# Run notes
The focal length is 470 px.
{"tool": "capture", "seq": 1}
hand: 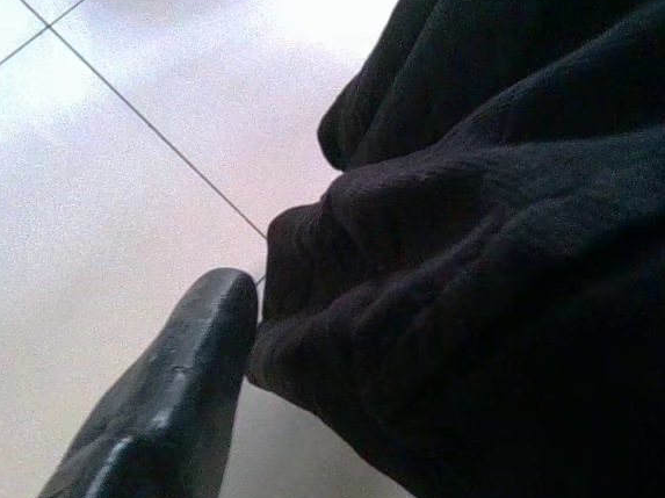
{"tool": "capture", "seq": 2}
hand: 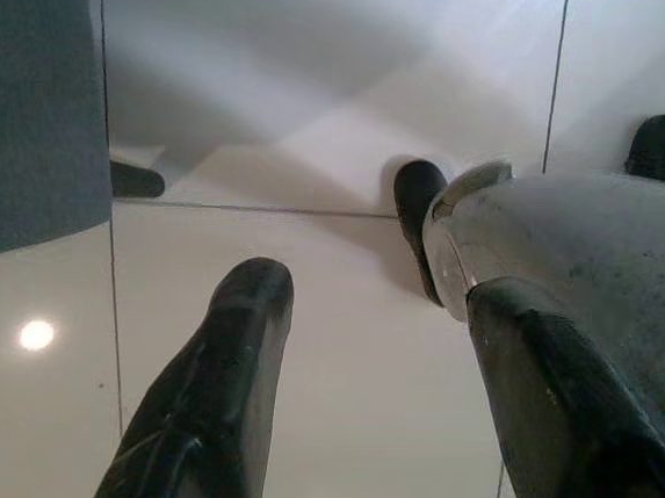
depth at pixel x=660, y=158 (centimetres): 53.5
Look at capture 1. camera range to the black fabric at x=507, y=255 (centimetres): 6.7
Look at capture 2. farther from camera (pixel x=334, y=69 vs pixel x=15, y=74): pixel x=334, y=69
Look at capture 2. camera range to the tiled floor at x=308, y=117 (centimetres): 56.8
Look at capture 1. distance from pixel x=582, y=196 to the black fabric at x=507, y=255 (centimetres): 1.3
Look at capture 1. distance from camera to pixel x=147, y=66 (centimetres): 76.6
